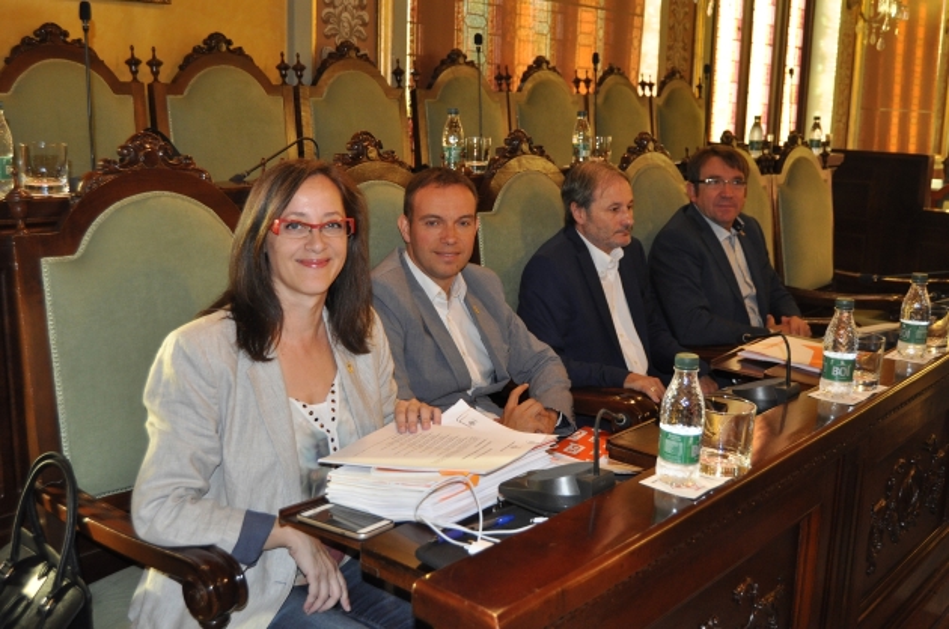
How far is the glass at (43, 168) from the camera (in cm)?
192.0
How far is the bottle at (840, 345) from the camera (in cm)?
182.8
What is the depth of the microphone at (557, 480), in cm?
134.5
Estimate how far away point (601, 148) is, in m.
3.349
